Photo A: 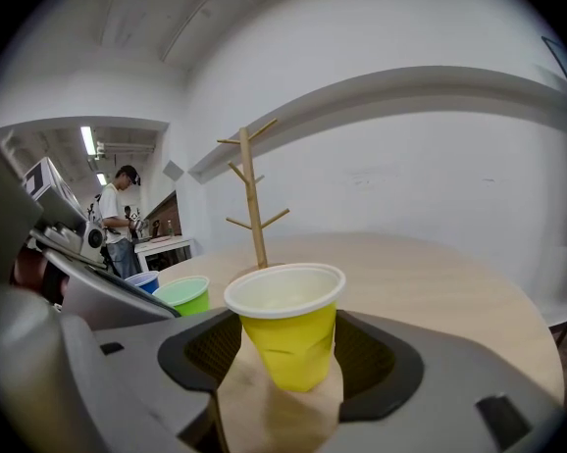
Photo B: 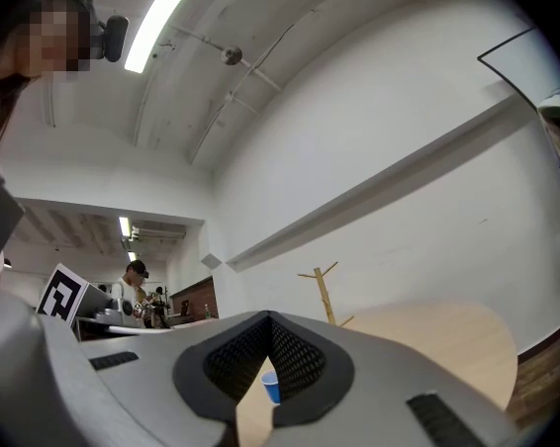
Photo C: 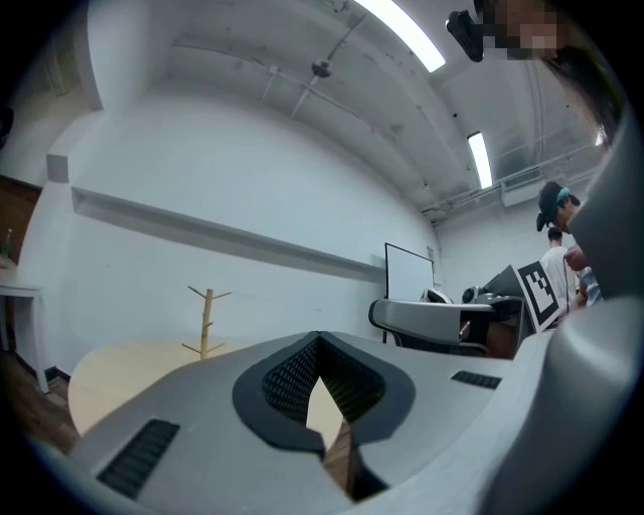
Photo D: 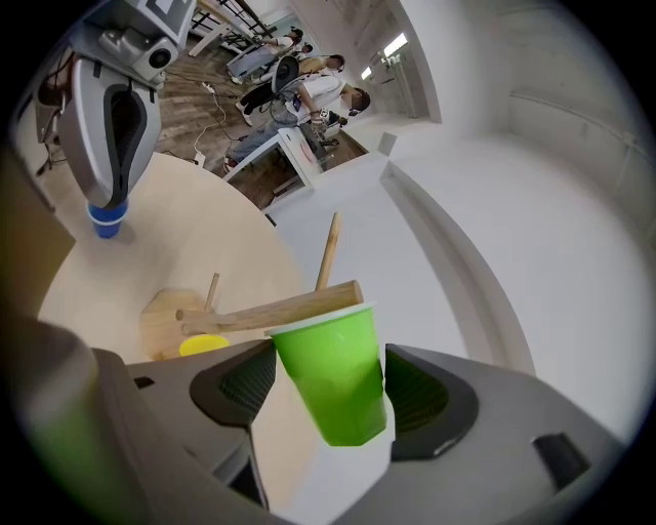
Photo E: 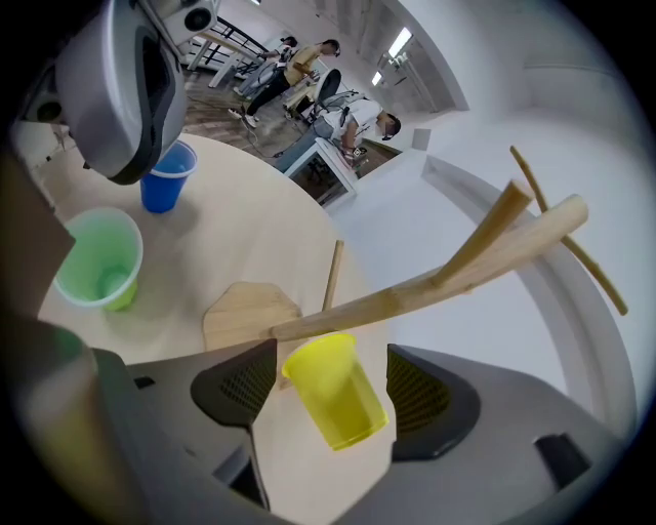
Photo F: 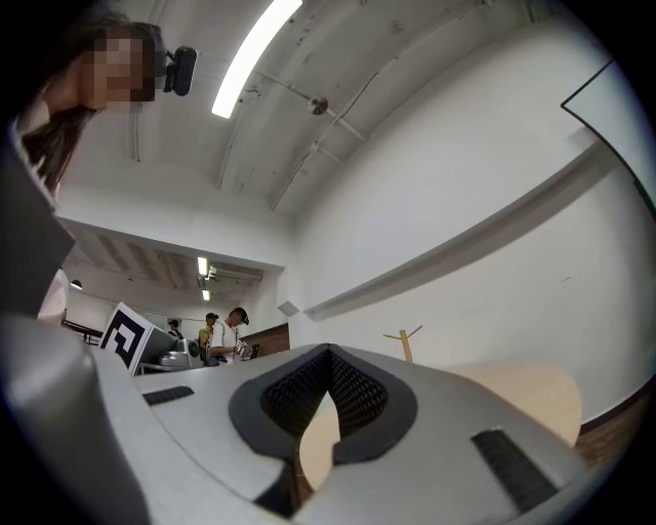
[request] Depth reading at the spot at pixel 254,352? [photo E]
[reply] 68 millimetres
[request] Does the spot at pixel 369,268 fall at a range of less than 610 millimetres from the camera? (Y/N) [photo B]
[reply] N
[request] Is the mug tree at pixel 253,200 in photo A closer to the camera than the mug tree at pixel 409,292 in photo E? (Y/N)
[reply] N
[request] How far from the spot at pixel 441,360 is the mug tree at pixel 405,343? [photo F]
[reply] 645 millimetres
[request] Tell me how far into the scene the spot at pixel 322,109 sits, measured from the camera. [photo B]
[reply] 1103 millimetres
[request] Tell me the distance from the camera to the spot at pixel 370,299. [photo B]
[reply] 823 millimetres
